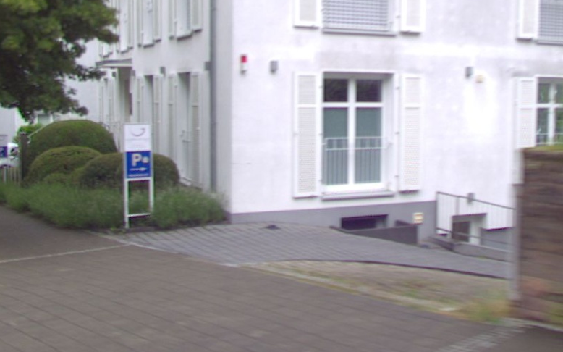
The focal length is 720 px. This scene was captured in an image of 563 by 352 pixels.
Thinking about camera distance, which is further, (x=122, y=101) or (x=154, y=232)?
(x=122, y=101)

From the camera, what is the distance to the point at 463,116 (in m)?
14.2

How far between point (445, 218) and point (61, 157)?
28.9ft

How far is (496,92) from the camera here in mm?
14513

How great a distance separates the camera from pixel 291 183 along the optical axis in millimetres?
12932

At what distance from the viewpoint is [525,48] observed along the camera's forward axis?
14.7m

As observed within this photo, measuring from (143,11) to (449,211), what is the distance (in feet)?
30.9

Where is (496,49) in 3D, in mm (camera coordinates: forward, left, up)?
(14399, -4400, 2509)

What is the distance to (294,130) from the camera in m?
12.8

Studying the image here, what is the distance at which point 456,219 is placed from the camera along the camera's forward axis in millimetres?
14771

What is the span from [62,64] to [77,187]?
4.28 metres

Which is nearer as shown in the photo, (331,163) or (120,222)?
(120,222)

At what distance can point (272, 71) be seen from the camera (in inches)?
496

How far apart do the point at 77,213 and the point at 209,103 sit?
302cm

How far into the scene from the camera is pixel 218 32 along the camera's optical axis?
12.9m

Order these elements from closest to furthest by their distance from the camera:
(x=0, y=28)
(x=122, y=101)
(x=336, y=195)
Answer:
(x=0, y=28) < (x=336, y=195) < (x=122, y=101)

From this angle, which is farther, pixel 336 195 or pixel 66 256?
pixel 336 195

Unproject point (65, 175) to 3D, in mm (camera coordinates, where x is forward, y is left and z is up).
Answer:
(16750, 4830, 27)

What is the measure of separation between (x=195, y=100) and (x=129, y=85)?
22.2 ft

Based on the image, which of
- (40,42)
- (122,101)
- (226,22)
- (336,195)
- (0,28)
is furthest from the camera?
(122,101)

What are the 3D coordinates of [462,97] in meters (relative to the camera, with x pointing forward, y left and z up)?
(14.20, -3.65, 1.54)

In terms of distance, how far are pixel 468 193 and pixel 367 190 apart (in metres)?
2.27

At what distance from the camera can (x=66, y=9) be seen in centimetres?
1001
